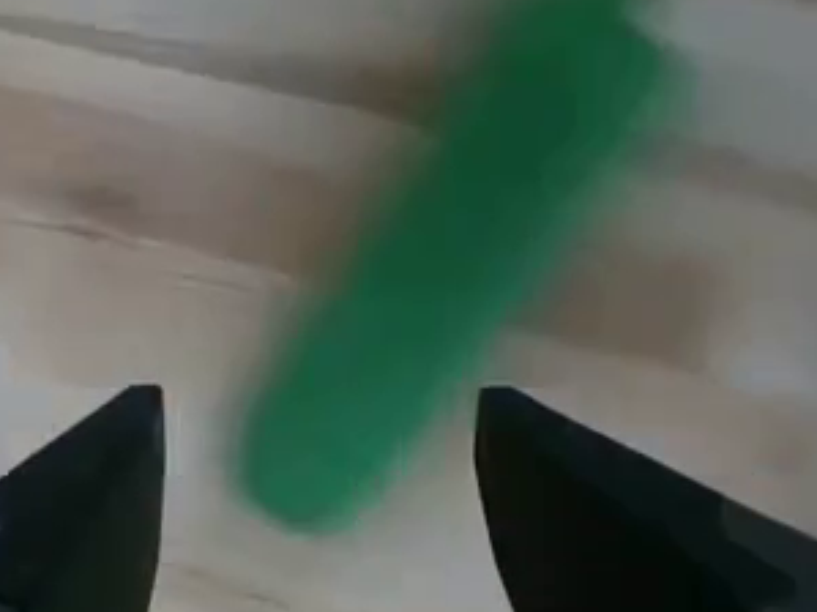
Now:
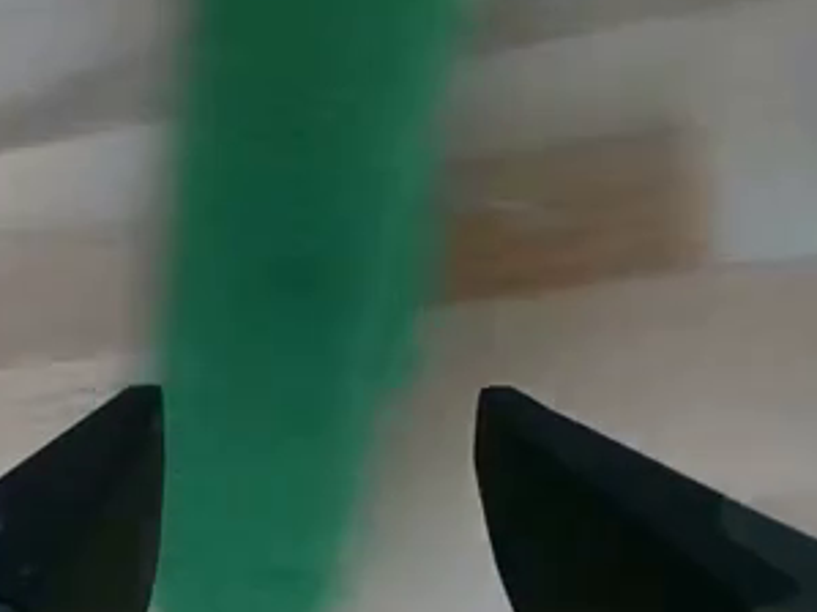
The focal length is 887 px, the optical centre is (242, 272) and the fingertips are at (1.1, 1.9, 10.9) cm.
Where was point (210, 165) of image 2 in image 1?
[435, 172]
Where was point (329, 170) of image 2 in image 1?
[511, 209]
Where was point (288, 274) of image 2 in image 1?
[450, 267]
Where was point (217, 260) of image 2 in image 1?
[411, 238]
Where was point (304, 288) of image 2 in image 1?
[456, 282]
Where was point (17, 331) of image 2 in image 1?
[194, 220]
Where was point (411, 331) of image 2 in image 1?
[490, 341]
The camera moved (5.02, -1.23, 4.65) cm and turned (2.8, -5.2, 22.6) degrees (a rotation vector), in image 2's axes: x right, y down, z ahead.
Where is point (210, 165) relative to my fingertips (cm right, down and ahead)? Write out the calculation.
In image 1: (435, 172)
Lens distortion: small
Without the rotation = (435, 172) rotated by (-2.8, 5.2, -22.6) degrees = (471, 130)
Disparity in x = 471 - 210 = 261 px
Pixels from centre = 471 - 242 = 229 px
Depth = (focal length * move right - pixels from centre * move ahead) / disparity = (887 * 5.02 - 229 * 4.65) / 261 = (4452.74 - 1064.85) / 261 = 3387.89 / 261 = 13.0 cm
Right of the camera = (x - centre x) * depth / focal length = (210 - 242) * 13.0 / 887 = -0.5 cm
Down from the camera = (y - centre y) * depth / focal length = (165 - 272) * 13.0 / 887 = -1.6 cm
Offset = (right, down, depth) - fingertips = (-0.5, -1.6, 13.0) - (1.1, 1.9, 10.9) = (-1.6, -3.5, 2.1) cm
Between the fingers? no
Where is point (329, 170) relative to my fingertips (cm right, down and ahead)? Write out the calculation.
In image 1: (511, 209)
Lens distortion: small
Without the rotation = (511, 209) rotated by (-2.8, 5.2, -22.6) degrees = (560, 133)
Disparity in x = 560 - 329 = 231 px
Pixels from centre = 560 - 242 = 318 px
Depth = (focal length * move right - pixels from centre * move ahead) / disparity = (887 * 5.02 - 318 * 4.65) / 231 = (4452.74 - 1478.7) / 231 = 2974.04 / 231 = 12.9 cm
Right of the camera = (x - centre x) * depth / focal length = (329 - 242) * 12.9 / 887 = 1.3 cm
Down from the camera = (y - centre y) * depth / focal length = (170 - 272) * 12.9 / 887 = -1.5 cm
Offset = (right, down, depth) - fingertips = (1.3, -1.5, 12.9) - (1.1, 1.9, 10.9) = (0.2, -3.4, 2.0) cm
Between the fingers? no
